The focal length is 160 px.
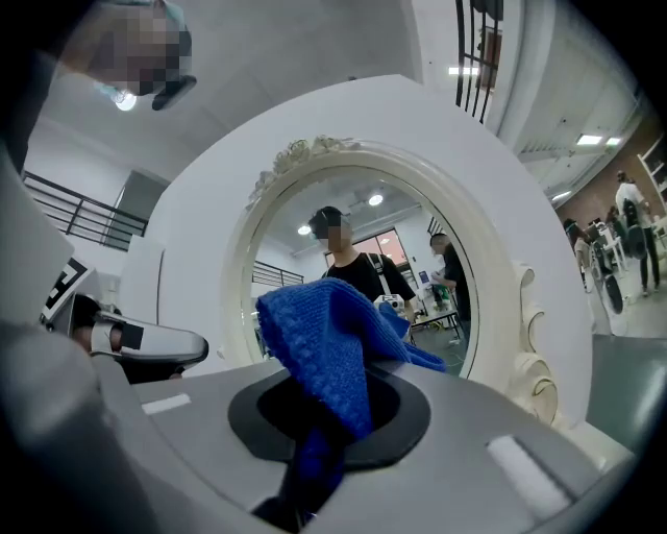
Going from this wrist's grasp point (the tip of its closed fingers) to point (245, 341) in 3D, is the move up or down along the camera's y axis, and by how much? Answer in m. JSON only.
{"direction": "down", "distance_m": 0.109}

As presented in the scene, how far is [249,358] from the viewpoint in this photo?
29.8cm

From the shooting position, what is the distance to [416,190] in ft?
0.777

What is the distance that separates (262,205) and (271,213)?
1.39 inches

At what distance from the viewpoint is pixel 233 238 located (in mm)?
351

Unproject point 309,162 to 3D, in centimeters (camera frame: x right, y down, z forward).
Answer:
(-5.4, -24.5, 31.5)

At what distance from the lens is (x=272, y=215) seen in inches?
15.48

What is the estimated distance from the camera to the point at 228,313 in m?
0.312

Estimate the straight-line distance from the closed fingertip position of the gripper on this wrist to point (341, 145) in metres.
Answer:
0.360

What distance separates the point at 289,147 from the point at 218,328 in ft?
1.631

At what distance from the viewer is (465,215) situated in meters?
0.180

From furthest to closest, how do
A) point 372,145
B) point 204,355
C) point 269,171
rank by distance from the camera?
point 269,171, point 372,145, point 204,355

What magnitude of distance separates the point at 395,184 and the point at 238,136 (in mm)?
1029

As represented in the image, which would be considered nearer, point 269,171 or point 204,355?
point 204,355

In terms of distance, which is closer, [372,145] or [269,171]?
[372,145]

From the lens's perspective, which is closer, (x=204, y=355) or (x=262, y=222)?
(x=204, y=355)

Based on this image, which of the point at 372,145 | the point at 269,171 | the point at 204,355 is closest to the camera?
the point at 204,355

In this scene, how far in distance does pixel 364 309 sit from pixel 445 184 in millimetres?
240

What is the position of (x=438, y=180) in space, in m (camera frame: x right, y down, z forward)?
(0.162, -0.137, 0.198)

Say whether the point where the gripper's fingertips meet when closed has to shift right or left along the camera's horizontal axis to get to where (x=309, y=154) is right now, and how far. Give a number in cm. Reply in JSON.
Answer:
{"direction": "left", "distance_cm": 4.7}

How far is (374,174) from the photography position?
290mm

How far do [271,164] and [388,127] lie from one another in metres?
0.306

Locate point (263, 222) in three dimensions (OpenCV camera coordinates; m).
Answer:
(-0.182, -0.124, 0.383)

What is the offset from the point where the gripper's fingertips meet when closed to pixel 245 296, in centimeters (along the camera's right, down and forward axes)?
(-21.0, 1.3, 25.3)

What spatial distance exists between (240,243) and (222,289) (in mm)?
119

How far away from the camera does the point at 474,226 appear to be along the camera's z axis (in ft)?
0.568

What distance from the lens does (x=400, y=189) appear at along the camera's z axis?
0.268 meters
